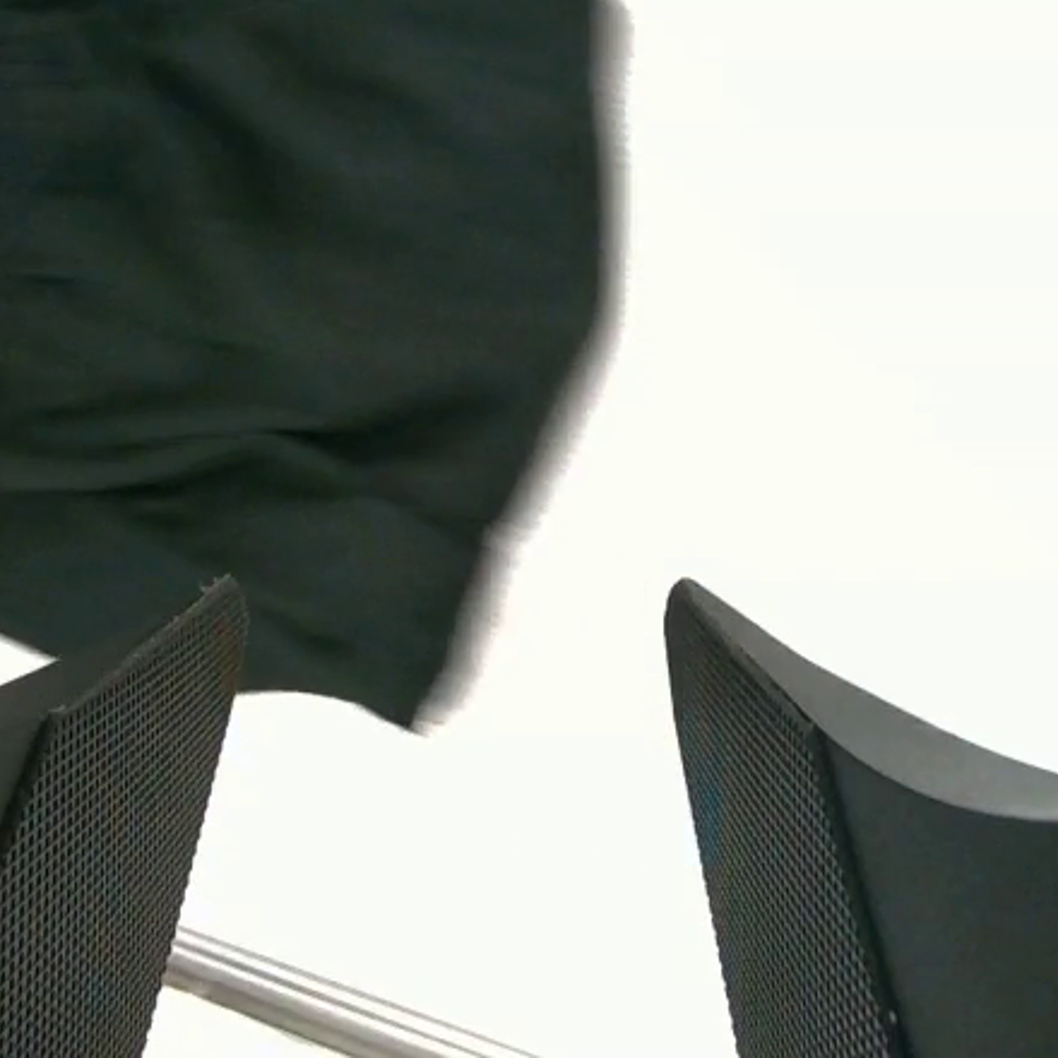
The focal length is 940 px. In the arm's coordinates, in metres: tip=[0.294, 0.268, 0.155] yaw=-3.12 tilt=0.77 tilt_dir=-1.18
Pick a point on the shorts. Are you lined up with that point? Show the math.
Shorts: pixel (203, 289)
Going straight down, the gripper lands at: (629, 474)
Error right in the picture: about -0.135 m
Error up in the picture: about 0.054 m
Picture right, in the arm's axes = (cos(yaw), sin(yaw)) = (cos(-3.12), sin(-3.12)) = (-1.000, -0.022)
Picture up, in the arm's axes = (-sin(yaw), cos(yaw)) = (0.022, -1.000)
Move = error right * picture right + error up * picture up = -0.135 * (-1.000, -0.022) + 0.054 * (0.022, -1.000) = (0.136, -0.051) m
Target = tip + move = (0.294, 0.268) + (0.136, -0.051) = (0.430, 0.217) m
Distance to move = sqrt(0.136^2 + (-0.051)^2) = 0.145 m
Lined up (within 0.02 m)? 0.145 >= 0.02, so no
